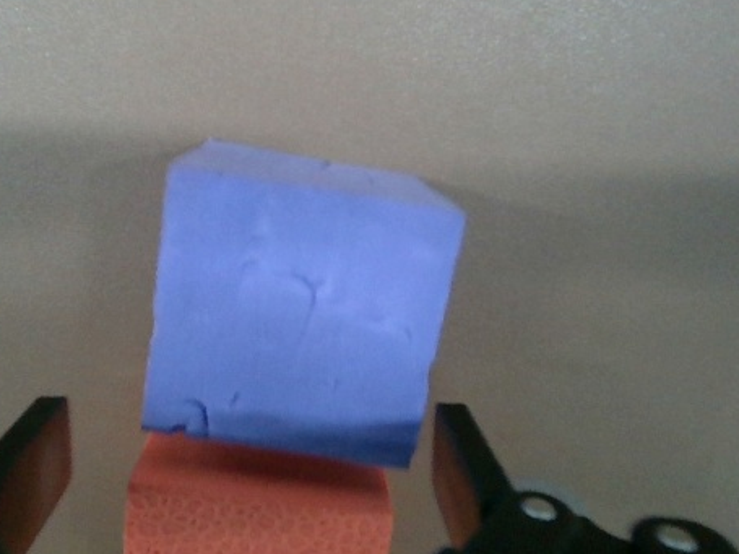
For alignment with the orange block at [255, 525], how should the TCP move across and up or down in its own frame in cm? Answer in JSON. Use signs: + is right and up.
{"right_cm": 0.3, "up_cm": -0.5}

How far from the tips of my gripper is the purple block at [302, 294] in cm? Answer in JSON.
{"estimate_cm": 5.7}

